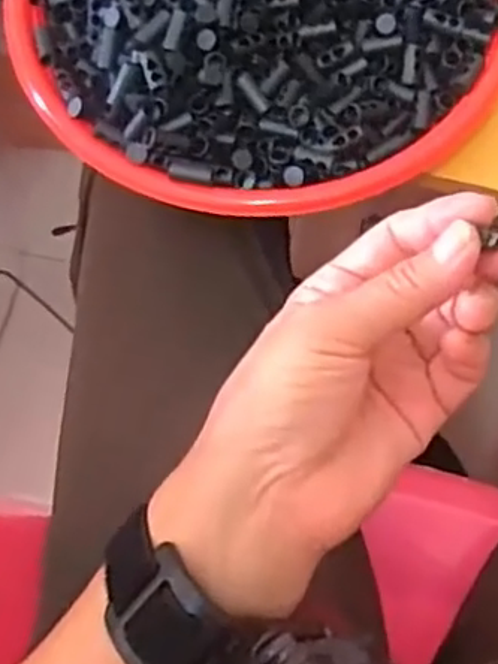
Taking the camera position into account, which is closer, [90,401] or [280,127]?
[280,127]

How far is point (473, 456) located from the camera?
85.0 centimetres

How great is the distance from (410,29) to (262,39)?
0.067 m

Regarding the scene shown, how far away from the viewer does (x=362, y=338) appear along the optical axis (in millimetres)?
269

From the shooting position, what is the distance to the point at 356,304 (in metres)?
0.271

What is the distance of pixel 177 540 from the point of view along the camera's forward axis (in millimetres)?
276

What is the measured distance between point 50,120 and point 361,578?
298mm

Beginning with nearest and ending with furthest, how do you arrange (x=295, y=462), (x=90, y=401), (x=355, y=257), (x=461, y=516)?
(x=295, y=462) < (x=355, y=257) < (x=90, y=401) < (x=461, y=516)

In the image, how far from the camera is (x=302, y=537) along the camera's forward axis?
274 millimetres

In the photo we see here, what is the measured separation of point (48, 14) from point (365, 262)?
203 millimetres

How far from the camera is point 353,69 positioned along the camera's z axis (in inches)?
14.61

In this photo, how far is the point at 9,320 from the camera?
2.974ft

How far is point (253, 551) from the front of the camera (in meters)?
0.271

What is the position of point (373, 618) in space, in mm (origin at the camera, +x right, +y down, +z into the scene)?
(68, 154, 480)

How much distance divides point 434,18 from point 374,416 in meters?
0.184

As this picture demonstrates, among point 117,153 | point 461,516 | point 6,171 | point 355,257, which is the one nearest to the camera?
point 355,257

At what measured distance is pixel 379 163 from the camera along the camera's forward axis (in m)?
0.363

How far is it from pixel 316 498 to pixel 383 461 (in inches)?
1.17

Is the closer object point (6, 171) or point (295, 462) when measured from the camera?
point (295, 462)

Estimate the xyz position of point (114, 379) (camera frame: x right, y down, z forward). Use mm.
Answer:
(-68, 23, 446)

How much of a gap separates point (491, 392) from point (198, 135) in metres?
0.588

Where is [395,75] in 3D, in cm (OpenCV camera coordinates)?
(6.6, -11.6, 37.2)
